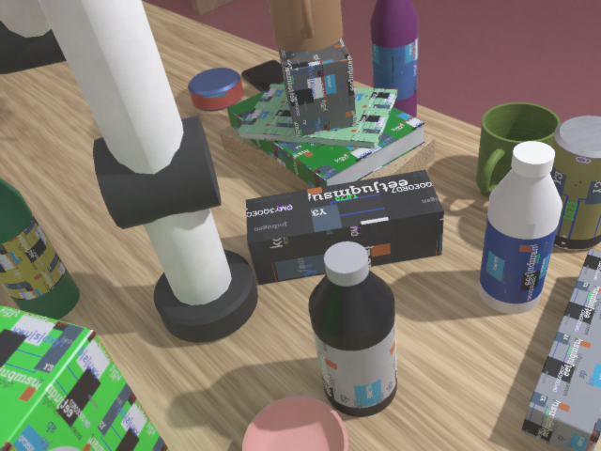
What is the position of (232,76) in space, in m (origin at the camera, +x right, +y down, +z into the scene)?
(-0.108, -0.236, 0.874)

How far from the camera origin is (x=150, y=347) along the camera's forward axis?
1.782 ft

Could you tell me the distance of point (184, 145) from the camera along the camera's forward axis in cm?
42.5

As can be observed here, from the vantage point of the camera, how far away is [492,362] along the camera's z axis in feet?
1.577

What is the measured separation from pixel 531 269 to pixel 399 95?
347 mm

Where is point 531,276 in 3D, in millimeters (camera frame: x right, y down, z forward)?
(201, 45, 480)

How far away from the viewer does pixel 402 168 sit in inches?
25.78

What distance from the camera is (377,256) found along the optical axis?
57.3cm

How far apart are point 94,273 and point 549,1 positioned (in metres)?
2.532

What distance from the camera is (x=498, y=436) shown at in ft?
1.419

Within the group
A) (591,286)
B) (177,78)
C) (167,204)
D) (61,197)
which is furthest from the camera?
(177,78)

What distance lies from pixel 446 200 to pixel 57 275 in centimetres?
43.4

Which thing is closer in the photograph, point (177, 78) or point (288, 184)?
point (288, 184)

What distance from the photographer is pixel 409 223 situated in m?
0.545

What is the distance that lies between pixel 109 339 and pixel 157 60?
0.998ft

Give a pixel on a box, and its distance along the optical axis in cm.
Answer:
[319,89], 62.0 cm

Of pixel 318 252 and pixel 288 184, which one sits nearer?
pixel 318 252

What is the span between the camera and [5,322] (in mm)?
302
